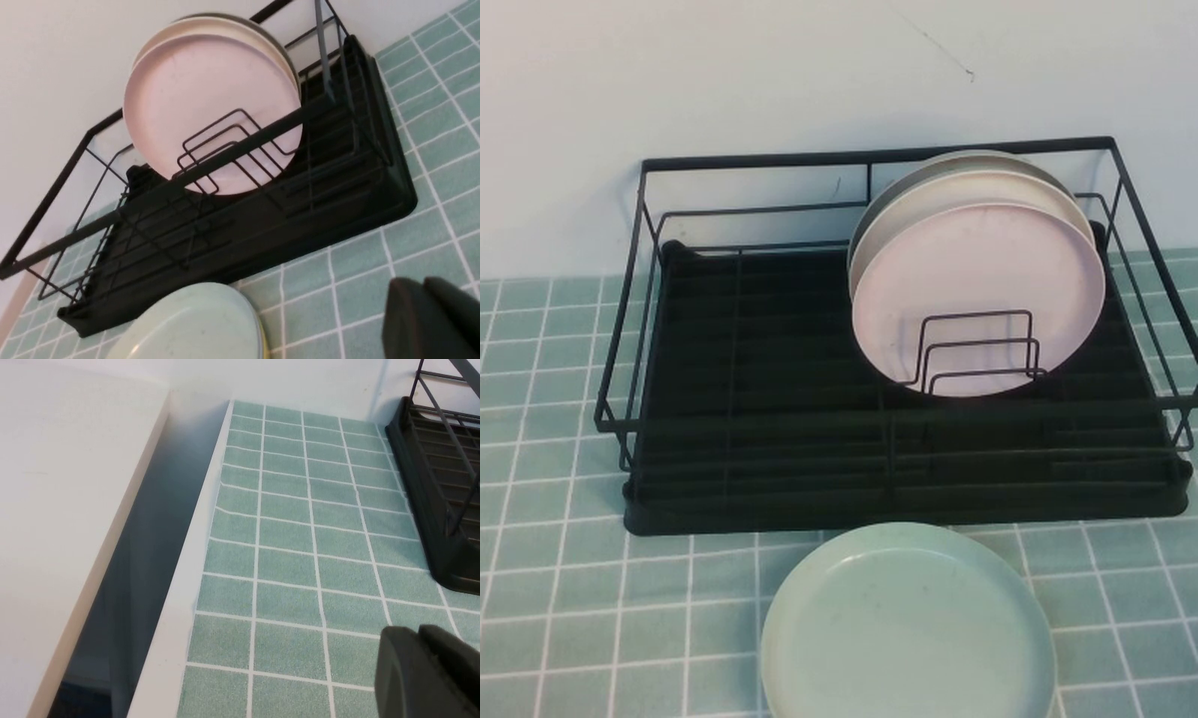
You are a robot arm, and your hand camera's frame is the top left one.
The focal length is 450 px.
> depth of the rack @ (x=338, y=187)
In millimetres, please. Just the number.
390
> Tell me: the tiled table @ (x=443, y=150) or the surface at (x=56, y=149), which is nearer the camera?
tiled table @ (x=443, y=150)
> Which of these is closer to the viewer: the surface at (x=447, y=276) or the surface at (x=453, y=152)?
surface at (x=447, y=276)
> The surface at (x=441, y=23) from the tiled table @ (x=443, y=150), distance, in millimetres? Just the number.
207
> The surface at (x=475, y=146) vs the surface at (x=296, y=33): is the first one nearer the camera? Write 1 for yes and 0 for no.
1
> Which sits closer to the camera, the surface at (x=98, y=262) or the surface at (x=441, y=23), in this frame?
surface at (x=441, y=23)
